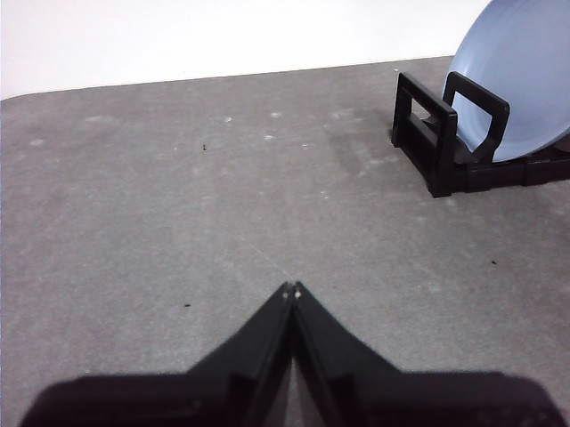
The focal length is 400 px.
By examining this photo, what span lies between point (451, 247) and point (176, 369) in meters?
0.21

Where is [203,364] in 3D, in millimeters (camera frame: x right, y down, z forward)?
(-18, 31, 83)

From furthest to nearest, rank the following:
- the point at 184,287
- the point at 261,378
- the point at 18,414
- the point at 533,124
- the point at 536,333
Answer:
the point at 533,124 → the point at 184,287 → the point at 536,333 → the point at 18,414 → the point at 261,378

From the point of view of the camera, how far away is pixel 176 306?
0.27 m

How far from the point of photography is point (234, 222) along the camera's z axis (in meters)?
0.34

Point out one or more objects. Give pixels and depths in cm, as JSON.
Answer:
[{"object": "blue plate", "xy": [521, 75], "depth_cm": 38.3}]

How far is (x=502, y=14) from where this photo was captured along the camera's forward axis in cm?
41.3

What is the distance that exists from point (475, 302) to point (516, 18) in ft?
1.01

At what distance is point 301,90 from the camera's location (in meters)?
0.61

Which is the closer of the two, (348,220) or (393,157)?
(348,220)

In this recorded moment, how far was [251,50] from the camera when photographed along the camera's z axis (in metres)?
0.67

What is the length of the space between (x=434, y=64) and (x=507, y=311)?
0.54 m

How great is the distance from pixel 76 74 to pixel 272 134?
1.251 feet

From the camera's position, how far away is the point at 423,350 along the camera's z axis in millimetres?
235

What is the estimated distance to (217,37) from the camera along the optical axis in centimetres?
65.3

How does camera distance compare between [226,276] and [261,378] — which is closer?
[261,378]

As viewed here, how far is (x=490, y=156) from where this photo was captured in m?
0.36

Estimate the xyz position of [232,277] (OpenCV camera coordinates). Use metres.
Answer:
(-0.043, 0.046, 0.292)
